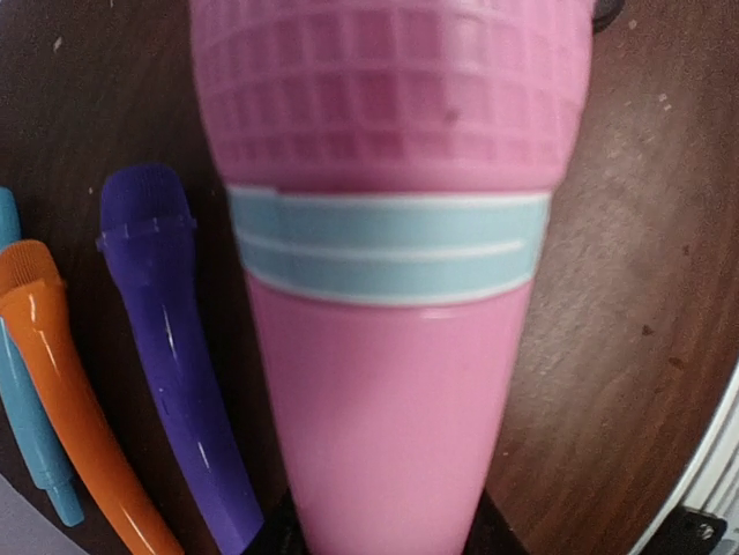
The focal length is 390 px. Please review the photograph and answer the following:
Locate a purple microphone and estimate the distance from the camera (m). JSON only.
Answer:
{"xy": [162, 347], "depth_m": 0.151}

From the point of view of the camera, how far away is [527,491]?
0.185 m

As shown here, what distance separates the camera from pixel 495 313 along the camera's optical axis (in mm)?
48

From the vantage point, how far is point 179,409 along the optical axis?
154 millimetres

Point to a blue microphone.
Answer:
(29, 429)

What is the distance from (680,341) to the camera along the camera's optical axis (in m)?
0.176

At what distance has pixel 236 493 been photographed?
165mm

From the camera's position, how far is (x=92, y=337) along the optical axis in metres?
0.191

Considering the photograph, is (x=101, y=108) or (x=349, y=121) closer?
(x=349, y=121)

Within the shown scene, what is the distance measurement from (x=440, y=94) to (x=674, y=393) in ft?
0.770

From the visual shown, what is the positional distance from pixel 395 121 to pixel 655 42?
0.838 ft

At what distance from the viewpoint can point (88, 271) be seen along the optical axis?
0.189 metres

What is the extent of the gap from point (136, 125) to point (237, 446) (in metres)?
0.189

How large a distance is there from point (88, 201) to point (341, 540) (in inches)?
9.20

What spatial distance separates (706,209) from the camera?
17.1 centimetres

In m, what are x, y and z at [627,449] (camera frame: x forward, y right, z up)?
(0.181, 0.143, -0.092)

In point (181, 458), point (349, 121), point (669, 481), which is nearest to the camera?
point (349, 121)

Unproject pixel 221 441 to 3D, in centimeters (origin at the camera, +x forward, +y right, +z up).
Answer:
(16.5, -7.5, -7.2)

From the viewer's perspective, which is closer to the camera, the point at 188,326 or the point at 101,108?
the point at 188,326

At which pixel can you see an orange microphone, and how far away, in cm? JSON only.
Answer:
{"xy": [71, 405], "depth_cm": 16.1}
